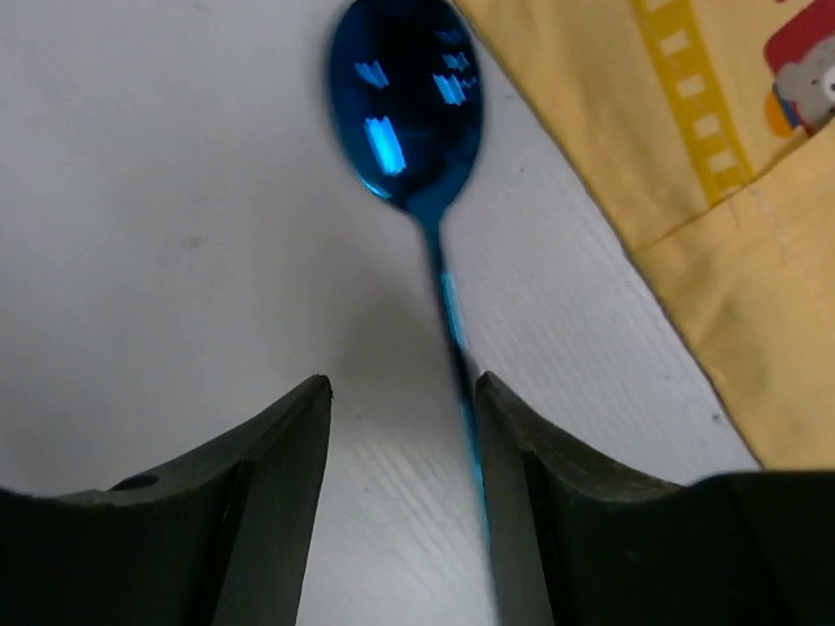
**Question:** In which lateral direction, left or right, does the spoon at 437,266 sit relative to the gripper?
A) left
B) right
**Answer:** B

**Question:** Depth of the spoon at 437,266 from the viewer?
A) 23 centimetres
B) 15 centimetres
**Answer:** B

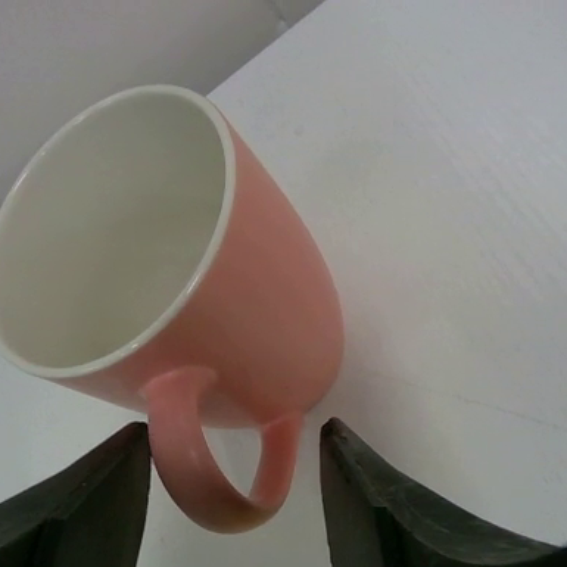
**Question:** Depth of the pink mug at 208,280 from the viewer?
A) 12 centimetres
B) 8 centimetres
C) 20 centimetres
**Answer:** A

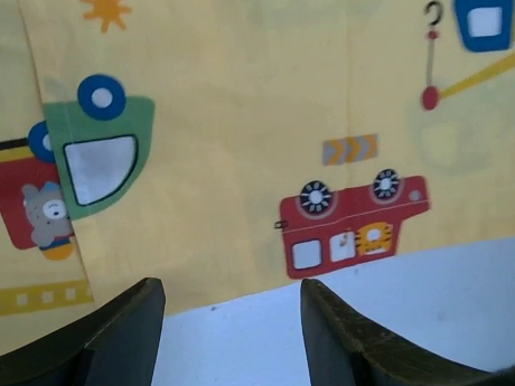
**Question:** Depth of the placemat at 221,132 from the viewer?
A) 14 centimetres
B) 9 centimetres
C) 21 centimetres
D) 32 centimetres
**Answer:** C

